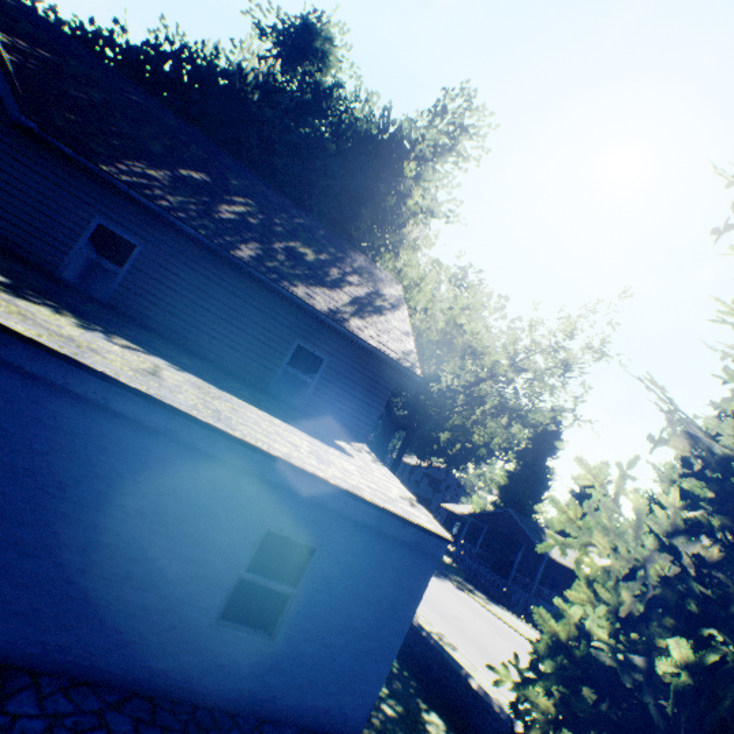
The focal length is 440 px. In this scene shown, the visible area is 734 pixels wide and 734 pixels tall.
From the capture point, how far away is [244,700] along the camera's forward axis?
602cm

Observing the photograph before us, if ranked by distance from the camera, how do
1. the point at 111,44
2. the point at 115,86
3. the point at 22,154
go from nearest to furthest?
the point at 22,154
the point at 115,86
the point at 111,44

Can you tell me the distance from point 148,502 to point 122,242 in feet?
37.5

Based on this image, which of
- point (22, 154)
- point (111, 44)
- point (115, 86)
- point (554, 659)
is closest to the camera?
point (554, 659)

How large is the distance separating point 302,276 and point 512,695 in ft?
44.6

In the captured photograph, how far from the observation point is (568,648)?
14.3 ft

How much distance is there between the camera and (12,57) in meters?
10.8

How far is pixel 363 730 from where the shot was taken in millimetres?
6974

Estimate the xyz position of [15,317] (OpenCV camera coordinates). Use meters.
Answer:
(-4.22, -0.58, 5.49)

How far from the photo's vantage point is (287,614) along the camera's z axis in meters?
6.28

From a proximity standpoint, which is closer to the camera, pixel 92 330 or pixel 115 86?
pixel 92 330

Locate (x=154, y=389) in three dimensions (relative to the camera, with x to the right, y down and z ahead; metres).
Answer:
(-2.79, 0.32, 5.86)

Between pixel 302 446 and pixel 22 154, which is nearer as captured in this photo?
pixel 302 446

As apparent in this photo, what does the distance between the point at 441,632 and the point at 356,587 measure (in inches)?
397

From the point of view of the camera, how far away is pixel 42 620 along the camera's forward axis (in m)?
5.17

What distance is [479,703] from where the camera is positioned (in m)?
8.73

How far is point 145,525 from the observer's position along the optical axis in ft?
18.4

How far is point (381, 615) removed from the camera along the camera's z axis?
688cm

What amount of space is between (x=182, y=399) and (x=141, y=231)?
19.4ft

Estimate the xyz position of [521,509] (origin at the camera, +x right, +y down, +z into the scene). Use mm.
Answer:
(17467, 16160, 47625)

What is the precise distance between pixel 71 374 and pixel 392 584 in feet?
18.0

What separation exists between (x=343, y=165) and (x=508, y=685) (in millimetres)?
23732

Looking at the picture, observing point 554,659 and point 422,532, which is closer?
point 554,659
